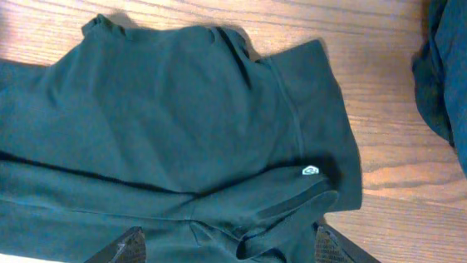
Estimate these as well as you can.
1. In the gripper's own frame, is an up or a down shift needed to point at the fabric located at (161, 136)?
down
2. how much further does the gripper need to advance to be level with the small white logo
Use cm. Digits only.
19.0
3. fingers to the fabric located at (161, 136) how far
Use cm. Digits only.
27.9
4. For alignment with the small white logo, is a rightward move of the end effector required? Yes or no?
yes
